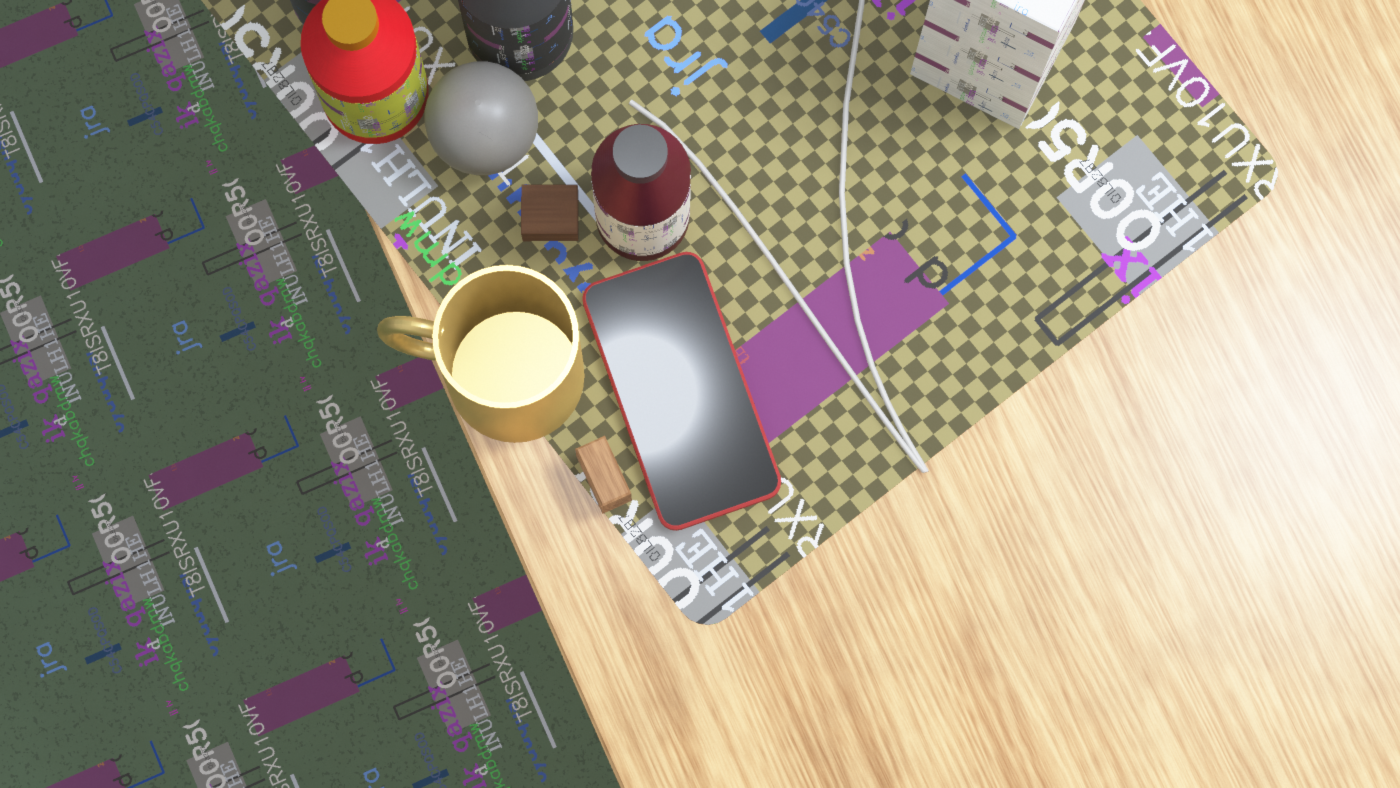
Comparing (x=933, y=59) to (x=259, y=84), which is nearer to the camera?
(x=933, y=59)

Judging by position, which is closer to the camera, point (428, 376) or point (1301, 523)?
point (1301, 523)

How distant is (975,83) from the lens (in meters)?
1.76

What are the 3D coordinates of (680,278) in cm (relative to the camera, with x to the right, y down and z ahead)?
(-1.1, -6.8, 177.0)

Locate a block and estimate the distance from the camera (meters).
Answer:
(603, 474), 1.726 meters

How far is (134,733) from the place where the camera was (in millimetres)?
2382

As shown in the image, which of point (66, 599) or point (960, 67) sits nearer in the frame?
point (960, 67)

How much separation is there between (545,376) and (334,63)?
224 mm

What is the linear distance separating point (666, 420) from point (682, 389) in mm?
21

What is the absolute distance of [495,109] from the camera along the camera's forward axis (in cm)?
172.9

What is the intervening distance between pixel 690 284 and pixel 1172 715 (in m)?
0.38

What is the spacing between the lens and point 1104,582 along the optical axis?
174.8 cm

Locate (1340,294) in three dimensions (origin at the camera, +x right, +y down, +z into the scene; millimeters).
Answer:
(380, -59, 1782)

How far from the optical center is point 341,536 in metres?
2.41

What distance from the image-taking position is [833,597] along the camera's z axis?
1.75 m

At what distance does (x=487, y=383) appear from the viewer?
1.76 meters

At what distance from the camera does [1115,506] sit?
69.17 inches

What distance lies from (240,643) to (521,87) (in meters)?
0.80

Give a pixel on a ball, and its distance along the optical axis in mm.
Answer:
[481, 118], 1727 mm
